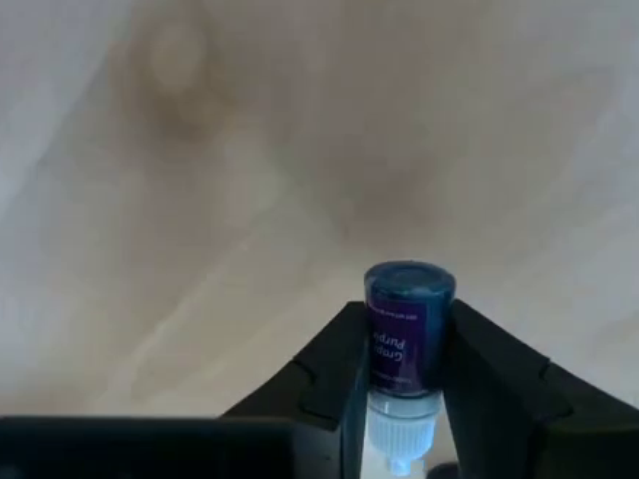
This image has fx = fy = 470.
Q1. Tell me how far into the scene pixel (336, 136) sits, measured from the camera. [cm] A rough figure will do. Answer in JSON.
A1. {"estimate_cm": 11}

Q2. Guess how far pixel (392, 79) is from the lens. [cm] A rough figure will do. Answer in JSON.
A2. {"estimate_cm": 10}

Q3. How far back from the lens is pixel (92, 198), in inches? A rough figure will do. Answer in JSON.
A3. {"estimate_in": 5}

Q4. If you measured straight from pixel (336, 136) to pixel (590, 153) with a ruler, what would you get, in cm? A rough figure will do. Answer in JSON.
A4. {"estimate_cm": 6}

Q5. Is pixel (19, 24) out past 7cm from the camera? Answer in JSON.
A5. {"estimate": true}

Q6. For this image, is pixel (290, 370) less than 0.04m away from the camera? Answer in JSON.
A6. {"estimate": false}

